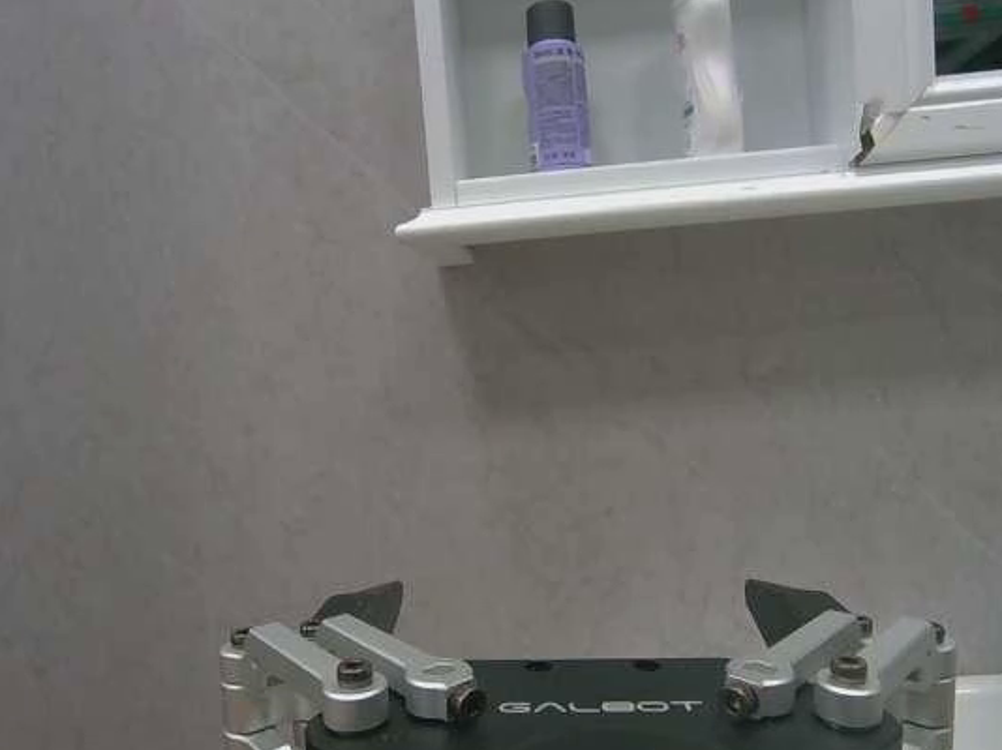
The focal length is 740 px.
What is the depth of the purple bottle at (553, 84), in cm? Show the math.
Real size ≈ 4.0 cm
Edges: (526, 87), (584, 82)
Size in the image = sqrt((584 - 526)^2 + (87 - 82)^2) = 58 px
Distance from the camera = focal length * real size / size in the image = 740 * 4.0 / 58 = 51.0 cm
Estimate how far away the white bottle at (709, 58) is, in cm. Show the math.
Real size ≈ 3.5 cm
Edges: (682, 62), (734, 56)
Size in the image = sqrt((734 - 682)^2 + (62 - 56)^2) = 52 px
Distance from the camera = focal length * real size / size in the image = 740 * 3.5 / 52 = 49.8 cm
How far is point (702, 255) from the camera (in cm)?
58.5
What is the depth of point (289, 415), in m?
0.630
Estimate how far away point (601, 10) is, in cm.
57.6
